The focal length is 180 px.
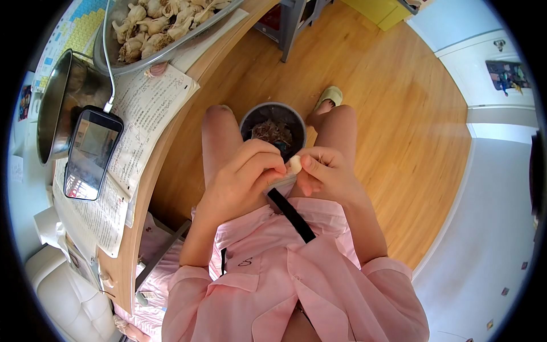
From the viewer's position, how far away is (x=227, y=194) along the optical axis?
18.3cm

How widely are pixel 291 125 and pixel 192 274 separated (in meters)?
0.71

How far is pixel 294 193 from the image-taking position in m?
0.51

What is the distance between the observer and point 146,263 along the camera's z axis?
48.6cm

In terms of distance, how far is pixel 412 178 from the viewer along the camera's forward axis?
103.8 cm

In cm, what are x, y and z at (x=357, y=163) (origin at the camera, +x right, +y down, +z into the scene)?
(50.8, -7.0, 102.0)

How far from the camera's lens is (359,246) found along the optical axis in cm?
32.3

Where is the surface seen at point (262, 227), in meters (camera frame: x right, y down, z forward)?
(-0.036, 0.136, 0.432)

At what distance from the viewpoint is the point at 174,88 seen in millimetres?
189

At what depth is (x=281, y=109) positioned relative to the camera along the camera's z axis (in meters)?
0.68

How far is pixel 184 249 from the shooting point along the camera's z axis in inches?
11.57

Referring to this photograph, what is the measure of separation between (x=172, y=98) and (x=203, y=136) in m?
0.26

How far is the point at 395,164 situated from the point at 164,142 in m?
1.27

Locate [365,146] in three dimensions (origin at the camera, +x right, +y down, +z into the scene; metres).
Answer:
(0.561, -0.172, 1.001)

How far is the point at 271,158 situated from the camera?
18.7 centimetres
